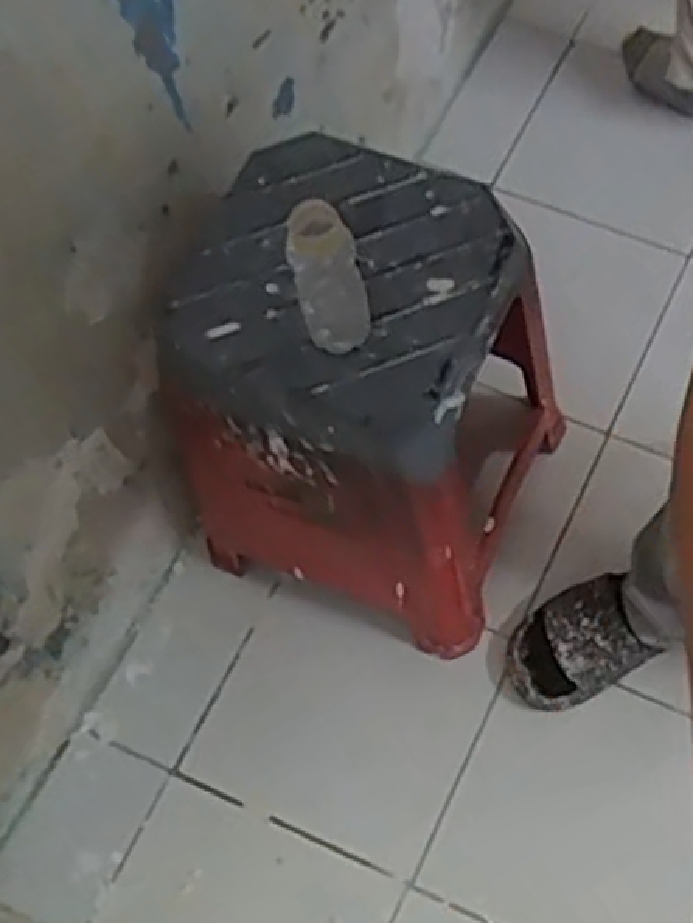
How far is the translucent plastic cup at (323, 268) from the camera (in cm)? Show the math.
Edge pixels: (306, 200), (348, 354)
True span ≈ 12.5 cm
Span in pixels = √((348 − 306)² + (354 − 200)²) = 160 px
Focal length ≈ 1060 px
Distance = focal length × true span ÷ span in pixels = 1060 × 12.5 ÷ 160 = 82.8 cm
